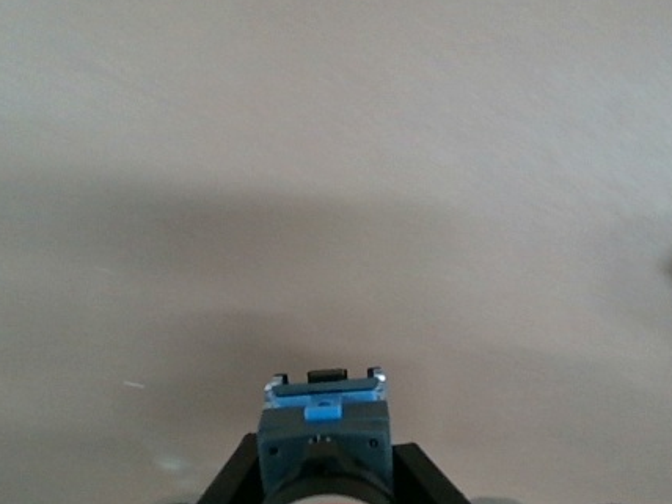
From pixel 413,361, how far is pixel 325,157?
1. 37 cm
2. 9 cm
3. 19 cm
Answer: 2
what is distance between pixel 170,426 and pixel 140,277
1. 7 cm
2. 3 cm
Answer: 1
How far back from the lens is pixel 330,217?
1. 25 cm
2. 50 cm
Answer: 1
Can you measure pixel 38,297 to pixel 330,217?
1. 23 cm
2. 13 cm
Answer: 2
